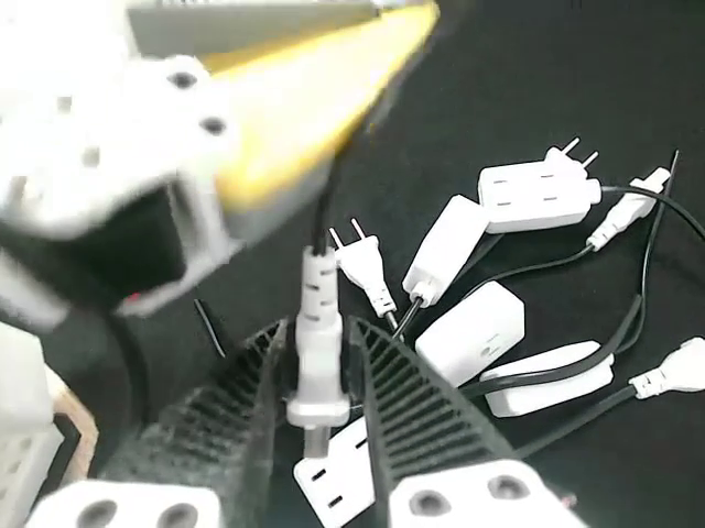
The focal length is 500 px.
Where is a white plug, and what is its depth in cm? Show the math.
Position in the image: (446, 246)
Edges: (412, 299), (475, 204)
Size in the image = √((475 - 412)² + (299 - 204)²) = 114 px
Physical size ≈ 5.5 cm
Depth = focal length · physical size / size in the image = 500 · 5.5 / 114 = 24.1 cm
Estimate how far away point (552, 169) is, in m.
0.246
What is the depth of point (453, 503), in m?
0.073
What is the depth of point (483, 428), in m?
0.090
